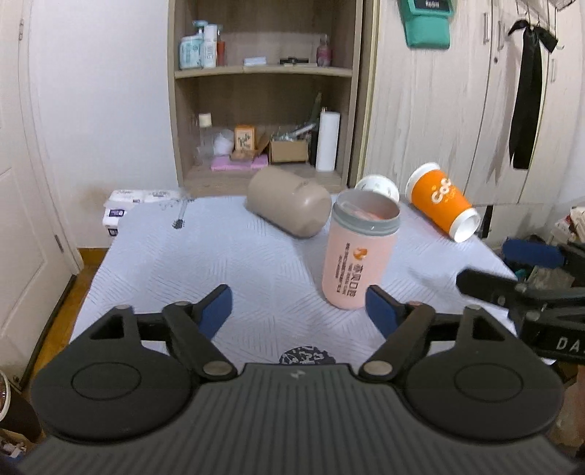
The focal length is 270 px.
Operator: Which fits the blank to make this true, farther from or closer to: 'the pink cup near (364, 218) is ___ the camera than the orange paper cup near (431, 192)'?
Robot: closer to
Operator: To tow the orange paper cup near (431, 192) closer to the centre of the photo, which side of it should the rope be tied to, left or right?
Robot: left
